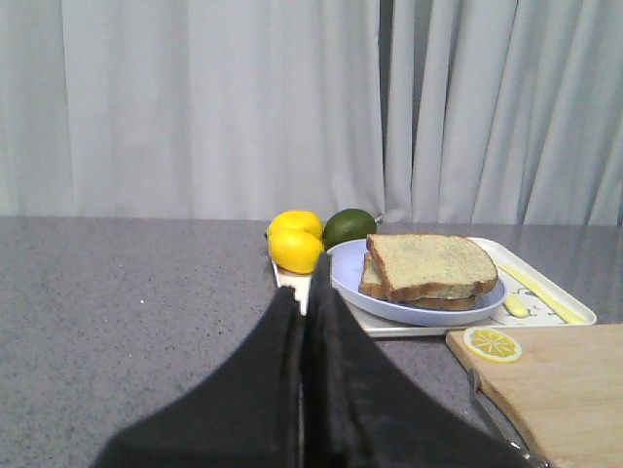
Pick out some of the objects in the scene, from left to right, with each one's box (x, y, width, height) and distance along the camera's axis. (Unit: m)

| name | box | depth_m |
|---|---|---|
| white curtain | [0, 0, 623, 224] | 0.826 |
| yellow lemon | [267, 210, 56, 29] | 0.675 |
| yellow lemon | [268, 228, 56, 46] | 0.611 |
| white tray | [273, 237, 324, 101] | 0.583 |
| light blue plate | [328, 239, 178, 88] | 0.661 |
| sandwich | [359, 233, 139, 77] | 0.545 |
| wooden cutting board | [446, 324, 177, 144] | 0.420 |
| lemon slice | [463, 327, 60, 36] | 0.480 |
| yellow knife | [498, 264, 89, 61] | 0.573 |

